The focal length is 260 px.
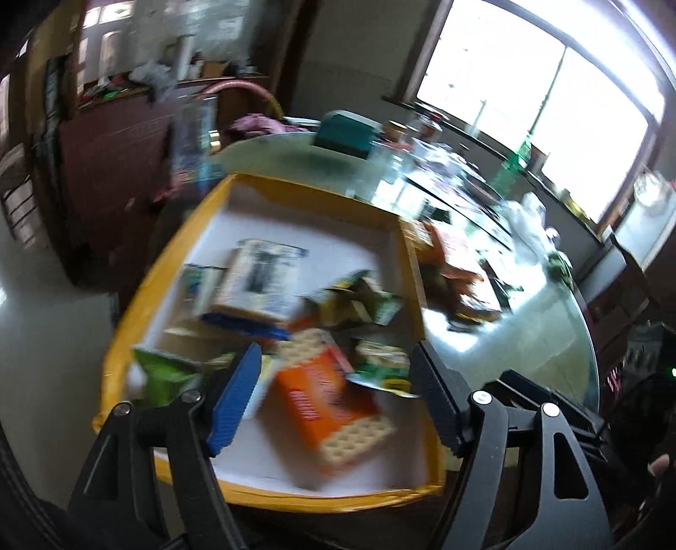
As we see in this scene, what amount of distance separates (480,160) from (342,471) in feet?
5.827

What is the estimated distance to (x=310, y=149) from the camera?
539 mm

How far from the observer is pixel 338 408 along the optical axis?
0.162 meters

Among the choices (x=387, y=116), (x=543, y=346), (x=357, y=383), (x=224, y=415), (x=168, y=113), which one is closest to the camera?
(x=224, y=415)

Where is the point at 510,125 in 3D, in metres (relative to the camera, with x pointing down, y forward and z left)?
(-1.007, 1.193, -1.146)

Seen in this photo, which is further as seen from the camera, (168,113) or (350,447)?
(168,113)

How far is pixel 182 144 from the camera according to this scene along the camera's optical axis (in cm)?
37.3

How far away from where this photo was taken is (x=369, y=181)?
1.655 feet

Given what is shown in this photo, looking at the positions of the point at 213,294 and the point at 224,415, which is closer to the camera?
the point at 224,415

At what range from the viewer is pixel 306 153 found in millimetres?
516

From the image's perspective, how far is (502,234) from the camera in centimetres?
54.8

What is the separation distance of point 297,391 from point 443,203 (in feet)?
1.721

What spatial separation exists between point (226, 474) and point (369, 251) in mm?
277

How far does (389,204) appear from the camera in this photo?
459 millimetres

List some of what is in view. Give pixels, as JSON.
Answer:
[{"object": "floor", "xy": [46, 351]}, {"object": "round glass-topped table", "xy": [528, 334]}, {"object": "dark reddish-brown wooden cabinet", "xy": [110, 169]}, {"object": "wide window", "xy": [541, 105]}]

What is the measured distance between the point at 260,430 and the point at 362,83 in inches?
75.86

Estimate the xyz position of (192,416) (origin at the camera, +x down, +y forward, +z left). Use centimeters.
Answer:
(4.2, 6.4, 4.4)

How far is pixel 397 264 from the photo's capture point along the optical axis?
11.98 inches
